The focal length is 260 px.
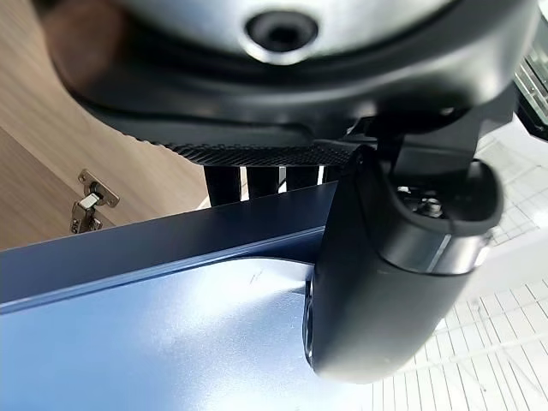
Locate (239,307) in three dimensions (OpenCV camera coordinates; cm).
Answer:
(-2.3, 4.3, 12.4)

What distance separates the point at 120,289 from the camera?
0.100 meters

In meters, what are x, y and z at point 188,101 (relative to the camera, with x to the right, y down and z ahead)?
(-0.020, -0.023, 0.053)

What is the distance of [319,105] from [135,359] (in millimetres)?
142

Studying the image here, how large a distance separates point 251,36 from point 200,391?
18.1 cm

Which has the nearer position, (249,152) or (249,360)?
(249,152)

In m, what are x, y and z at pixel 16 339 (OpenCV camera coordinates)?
(-0.098, 0.044, 0.092)

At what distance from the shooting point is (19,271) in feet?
0.298

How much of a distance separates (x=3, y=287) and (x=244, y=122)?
10.3 centimetres

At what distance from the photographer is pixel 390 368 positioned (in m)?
0.092

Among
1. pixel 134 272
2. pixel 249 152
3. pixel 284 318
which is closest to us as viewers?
pixel 249 152

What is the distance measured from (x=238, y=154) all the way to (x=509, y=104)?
0.225 feet

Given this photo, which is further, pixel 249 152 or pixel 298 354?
pixel 298 354

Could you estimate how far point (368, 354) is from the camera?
83 mm

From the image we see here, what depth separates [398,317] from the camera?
2.73 inches

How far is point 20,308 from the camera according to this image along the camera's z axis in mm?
87

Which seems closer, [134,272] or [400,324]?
[400,324]

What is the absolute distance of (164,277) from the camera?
102 millimetres

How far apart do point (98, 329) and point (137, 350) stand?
0.083 feet

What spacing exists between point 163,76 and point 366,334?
0.082 m

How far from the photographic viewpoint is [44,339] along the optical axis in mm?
97

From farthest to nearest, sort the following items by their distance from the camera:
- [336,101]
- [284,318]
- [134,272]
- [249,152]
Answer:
[284,318]
[134,272]
[249,152]
[336,101]

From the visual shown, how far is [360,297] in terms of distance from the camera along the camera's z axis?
71 mm
